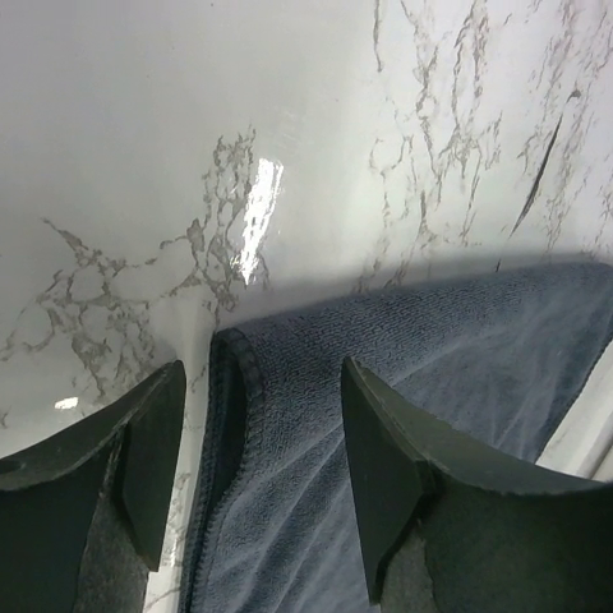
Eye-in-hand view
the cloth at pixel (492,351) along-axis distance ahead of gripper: 2.1in
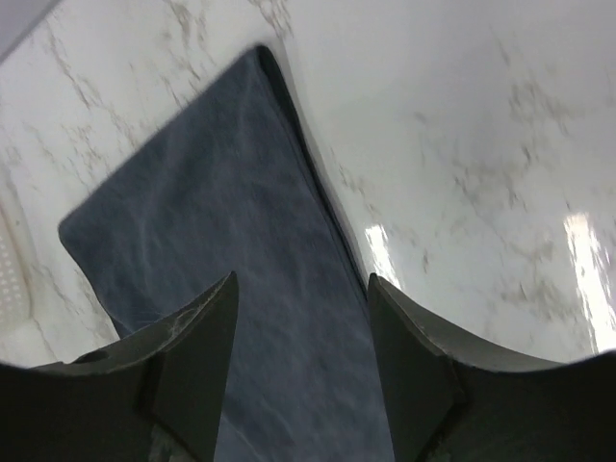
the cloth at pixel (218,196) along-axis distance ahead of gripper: 5.1in
